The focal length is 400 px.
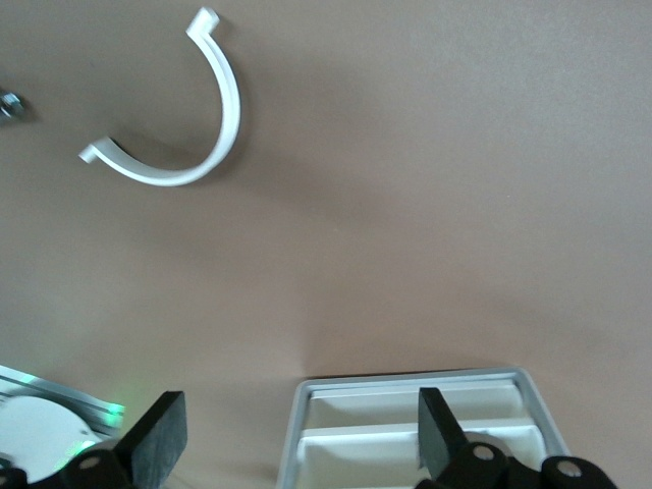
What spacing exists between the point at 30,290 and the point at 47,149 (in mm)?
203

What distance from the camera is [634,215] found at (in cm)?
38.1

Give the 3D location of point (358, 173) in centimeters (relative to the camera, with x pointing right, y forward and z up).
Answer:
(2.8, 39.1, 7.4)

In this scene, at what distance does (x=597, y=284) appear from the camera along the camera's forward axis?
419 mm

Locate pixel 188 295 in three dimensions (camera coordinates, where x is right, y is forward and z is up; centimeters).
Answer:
(-17.1, 48.1, -5.7)

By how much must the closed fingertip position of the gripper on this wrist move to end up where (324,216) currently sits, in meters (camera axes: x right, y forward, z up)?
(0.005, 0.251, 0.096)

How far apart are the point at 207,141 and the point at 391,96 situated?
18.3 cm

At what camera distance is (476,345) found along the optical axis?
18.59 inches

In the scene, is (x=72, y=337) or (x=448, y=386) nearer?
(x=448, y=386)

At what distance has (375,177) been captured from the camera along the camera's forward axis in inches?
15.38

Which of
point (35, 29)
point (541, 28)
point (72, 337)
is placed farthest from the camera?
point (72, 337)

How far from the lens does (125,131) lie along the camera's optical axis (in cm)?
39.5

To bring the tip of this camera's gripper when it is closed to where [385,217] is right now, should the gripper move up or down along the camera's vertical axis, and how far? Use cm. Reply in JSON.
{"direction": "up", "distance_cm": 9.5}

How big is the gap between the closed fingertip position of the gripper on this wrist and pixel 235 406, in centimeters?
44.9

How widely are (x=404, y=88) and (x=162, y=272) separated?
0.34m

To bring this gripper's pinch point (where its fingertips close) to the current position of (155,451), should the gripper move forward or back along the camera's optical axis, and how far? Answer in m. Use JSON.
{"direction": "back", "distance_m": 0.040}

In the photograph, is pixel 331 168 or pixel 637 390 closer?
pixel 331 168

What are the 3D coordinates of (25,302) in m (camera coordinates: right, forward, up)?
(-0.397, 0.512, -0.069)

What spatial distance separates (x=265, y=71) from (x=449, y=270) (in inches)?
10.78

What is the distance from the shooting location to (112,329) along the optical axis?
0.52 m

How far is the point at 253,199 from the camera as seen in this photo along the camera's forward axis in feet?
1.36

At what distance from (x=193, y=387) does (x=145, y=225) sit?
24.9 cm

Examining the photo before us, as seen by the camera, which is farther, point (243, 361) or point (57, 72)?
point (243, 361)

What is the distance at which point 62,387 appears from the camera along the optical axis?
58.3 cm

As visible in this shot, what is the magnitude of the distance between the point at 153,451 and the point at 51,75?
40.3 cm

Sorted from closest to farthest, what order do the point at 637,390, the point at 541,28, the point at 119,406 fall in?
the point at 541,28
the point at 637,390
the point at 119,406

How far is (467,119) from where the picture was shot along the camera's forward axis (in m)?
0.36
